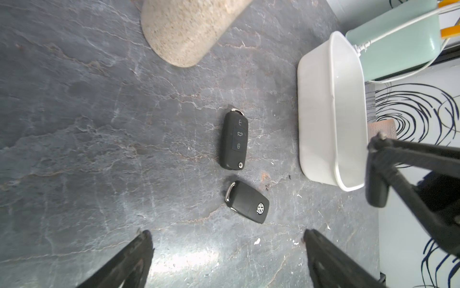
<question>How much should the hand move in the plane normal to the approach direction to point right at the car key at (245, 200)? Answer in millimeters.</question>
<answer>20 millimeters right; 51 millimeters down.</answer>
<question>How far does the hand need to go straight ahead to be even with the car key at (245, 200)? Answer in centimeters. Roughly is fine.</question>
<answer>8 centimeters.</answer>
